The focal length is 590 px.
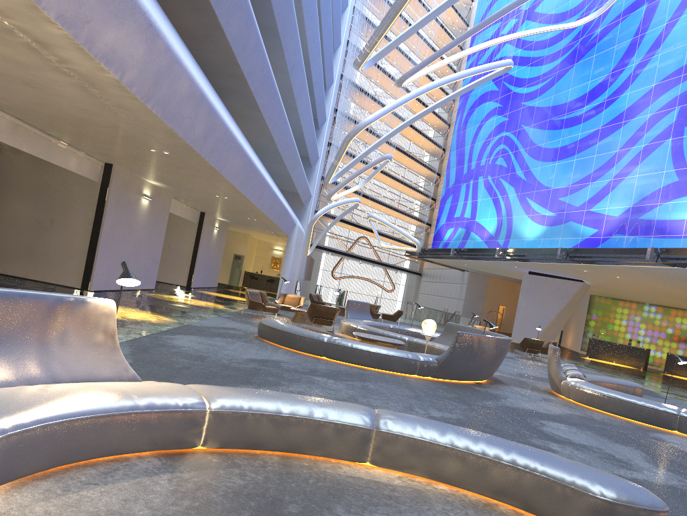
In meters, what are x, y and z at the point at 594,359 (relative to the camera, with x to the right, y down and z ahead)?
(13.65, 4.38, 32.31)

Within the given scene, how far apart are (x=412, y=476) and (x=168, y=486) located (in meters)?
2.04

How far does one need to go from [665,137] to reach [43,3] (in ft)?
78.1

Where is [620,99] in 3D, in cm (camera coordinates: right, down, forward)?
(1224, -790, 2623)

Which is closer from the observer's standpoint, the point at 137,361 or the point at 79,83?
the point at 137,361

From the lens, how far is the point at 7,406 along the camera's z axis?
11.0ft

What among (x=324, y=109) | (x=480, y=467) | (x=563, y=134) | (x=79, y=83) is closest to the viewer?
(x=480, y=467)

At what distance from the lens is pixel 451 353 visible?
1098 cm

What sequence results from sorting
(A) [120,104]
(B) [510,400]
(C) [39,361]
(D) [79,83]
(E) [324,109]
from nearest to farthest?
(C) [39,361], (D) [79,83], (A) [120,104], (B) [510,400], (E) [324,109]

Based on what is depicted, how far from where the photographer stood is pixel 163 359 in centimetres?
794

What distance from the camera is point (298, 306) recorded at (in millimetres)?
19672

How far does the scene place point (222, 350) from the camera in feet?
32.0

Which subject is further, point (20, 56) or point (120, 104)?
point (120, 104)

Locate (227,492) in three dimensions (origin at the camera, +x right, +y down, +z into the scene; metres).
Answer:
(-0.74, 1.36, 3.79)

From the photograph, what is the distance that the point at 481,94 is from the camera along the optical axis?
1529 inches

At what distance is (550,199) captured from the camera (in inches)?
1170

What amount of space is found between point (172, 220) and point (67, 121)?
51.7ft

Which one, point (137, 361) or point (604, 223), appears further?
point (604, 223)

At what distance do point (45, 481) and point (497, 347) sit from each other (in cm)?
951

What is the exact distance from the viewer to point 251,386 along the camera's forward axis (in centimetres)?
727

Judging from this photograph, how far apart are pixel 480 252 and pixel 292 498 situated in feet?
96.7

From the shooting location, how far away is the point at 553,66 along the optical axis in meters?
31.6

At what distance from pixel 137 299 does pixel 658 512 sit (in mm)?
14222
